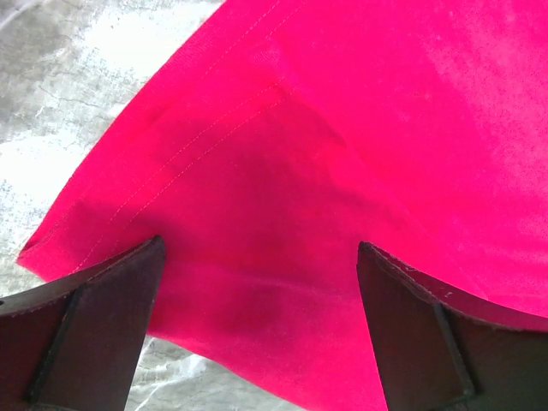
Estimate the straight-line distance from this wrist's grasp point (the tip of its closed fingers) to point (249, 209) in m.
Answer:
0.019

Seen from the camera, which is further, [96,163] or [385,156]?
[385,156]

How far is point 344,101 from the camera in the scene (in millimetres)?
154

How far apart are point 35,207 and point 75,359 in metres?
0.081

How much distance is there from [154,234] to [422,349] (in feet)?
0.373

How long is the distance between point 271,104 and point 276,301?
9.8 cm

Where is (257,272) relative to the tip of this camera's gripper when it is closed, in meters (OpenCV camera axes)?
(-0.002, 0.015, 0.019)

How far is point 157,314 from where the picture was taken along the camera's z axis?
0.157 meters

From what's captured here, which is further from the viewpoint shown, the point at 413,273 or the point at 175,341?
the point at 175,341

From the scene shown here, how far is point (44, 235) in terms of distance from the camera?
136mm

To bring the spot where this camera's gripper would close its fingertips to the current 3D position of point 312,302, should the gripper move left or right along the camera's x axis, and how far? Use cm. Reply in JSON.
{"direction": "right", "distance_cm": 2.7}

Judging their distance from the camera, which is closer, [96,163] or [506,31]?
[96,163]

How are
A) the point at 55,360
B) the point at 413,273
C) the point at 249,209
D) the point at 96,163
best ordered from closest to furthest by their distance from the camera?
the point at 55,360, the point at 413,273, the point at 96,163, the point at 249,209

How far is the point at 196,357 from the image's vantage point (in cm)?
17.7

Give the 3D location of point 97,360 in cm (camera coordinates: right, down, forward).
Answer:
(-5.0, 4.4, 9.5)

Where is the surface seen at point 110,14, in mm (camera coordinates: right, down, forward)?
(-61, -72, 124)

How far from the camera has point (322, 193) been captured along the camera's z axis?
165 mm

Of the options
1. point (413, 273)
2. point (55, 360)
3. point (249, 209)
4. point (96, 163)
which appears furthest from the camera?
point (249, 209)

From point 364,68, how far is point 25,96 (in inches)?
5.49

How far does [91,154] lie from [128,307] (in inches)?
2.52

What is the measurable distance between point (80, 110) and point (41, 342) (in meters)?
0.093

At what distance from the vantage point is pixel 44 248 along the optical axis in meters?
0.136

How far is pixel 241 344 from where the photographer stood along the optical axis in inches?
6.79

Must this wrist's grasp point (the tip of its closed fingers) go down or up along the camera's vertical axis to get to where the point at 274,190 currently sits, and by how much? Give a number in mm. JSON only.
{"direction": "up", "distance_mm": 26}

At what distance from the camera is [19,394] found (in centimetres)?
6.9

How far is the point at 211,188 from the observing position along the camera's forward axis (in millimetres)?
150

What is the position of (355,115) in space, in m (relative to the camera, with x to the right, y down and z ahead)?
(0.039, -0.044, 0.158)
